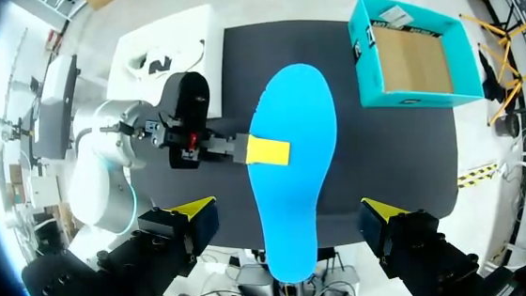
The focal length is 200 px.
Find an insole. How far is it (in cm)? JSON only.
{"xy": [295, 114], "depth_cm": 19.7}
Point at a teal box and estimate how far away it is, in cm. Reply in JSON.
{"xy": [429, 23], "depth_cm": 47.7}
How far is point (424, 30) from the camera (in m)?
0.53
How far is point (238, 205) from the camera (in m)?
0.54
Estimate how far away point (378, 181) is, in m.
0.53
